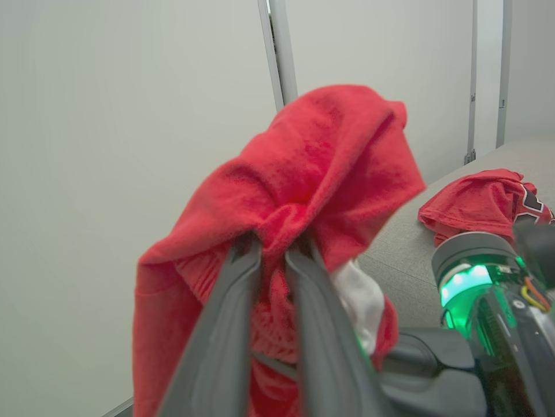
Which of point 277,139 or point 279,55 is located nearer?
point 277,139

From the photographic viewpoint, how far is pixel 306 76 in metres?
0.759

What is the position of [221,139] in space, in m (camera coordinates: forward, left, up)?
(0.663, 0.131, 0.162)

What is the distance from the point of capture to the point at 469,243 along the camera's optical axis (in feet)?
0.485

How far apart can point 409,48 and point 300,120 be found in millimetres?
1138

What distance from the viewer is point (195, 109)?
0.612m

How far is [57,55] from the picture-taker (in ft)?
1.505

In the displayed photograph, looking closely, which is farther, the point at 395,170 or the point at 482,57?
the point at 482,57

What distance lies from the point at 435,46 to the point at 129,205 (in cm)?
121.7

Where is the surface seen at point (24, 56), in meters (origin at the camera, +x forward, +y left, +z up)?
(0.434, 0.409, 0.245)

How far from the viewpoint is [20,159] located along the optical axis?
46.4 centimetres

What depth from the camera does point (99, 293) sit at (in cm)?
58.4

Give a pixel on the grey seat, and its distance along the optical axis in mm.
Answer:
(407, 254), 512 mm

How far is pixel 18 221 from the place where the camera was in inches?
18.92

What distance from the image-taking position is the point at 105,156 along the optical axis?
1.759 feet

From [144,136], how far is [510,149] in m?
1.086

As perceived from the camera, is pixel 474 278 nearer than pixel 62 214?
Yes
